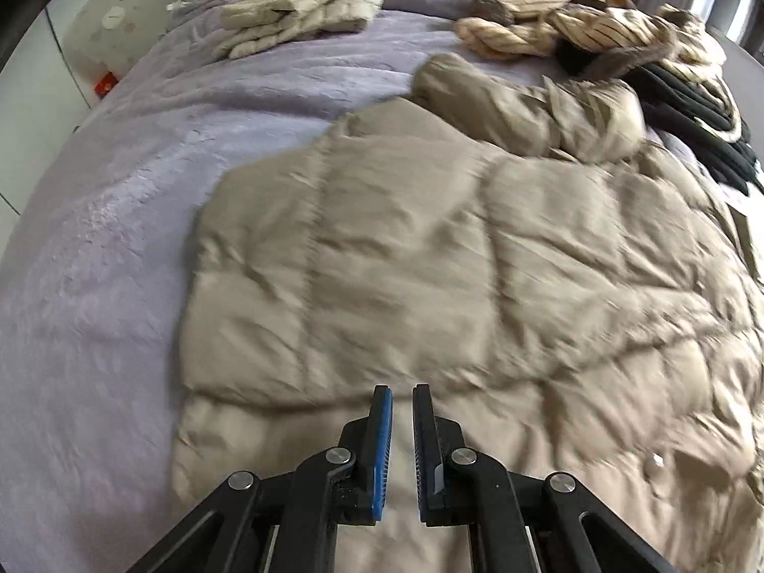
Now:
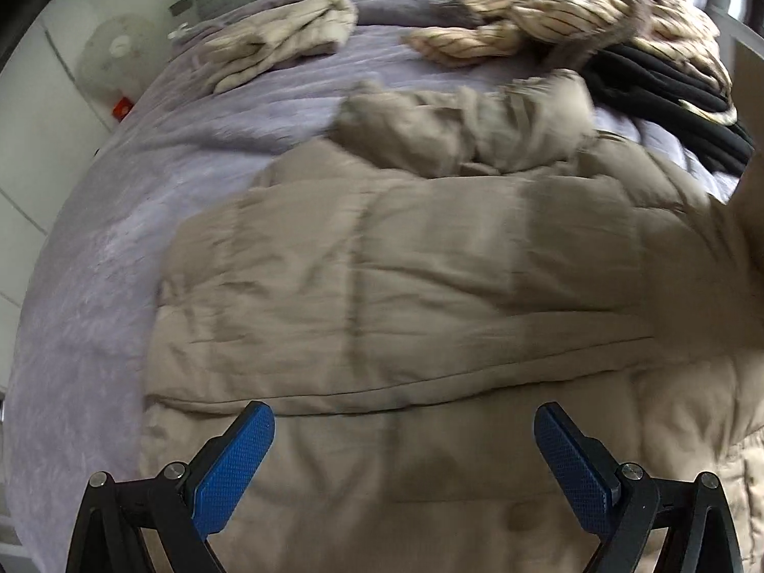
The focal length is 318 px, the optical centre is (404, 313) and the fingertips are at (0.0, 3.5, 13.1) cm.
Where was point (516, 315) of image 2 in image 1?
[628, 288]
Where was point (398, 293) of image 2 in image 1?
[542, 260]
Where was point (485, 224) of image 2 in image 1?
[595, 206]
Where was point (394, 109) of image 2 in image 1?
[493, 86]
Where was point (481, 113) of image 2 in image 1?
[564, 106]
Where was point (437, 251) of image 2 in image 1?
[564, 225]
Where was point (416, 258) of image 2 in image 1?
[549, 228]
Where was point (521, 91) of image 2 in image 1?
[593, 93]
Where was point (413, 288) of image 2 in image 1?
[552, 257]
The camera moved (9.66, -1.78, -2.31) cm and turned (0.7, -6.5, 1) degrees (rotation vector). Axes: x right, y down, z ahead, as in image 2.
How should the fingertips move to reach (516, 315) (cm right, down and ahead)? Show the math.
Match in image 1: (628, 288)
Lens distortion: too large to triangulate
Depth by eye ≈ 17.0 cm
Right of the camera ≈ 6.3 cm
Down from the camera ≈ 0.2 cm
From the fingertips = (right, down, depth) − fingertips = (6.3, 0.2, 17.0) − (0.0, 3.5, 13.1) = (6.3, -3.3, 3.9) cm
Between the fingers? no
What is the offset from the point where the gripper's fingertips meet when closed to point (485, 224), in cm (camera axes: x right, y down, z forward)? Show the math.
Match in image 1: (595, 206)
Lens distortion: too large to triangulate
Depth by eye ≈ 18.6 cm
Right of the camera ≈ 5.0 cm
Down from the camera ≈ -5.5 cm
From the fingertips = (right, down, depth) − fingertips = (5.0, -5.5, 18.6) − (0.0, 3.5, 13.1) = (5.0, -9.0, 5.5) cm
Between the fingers? no
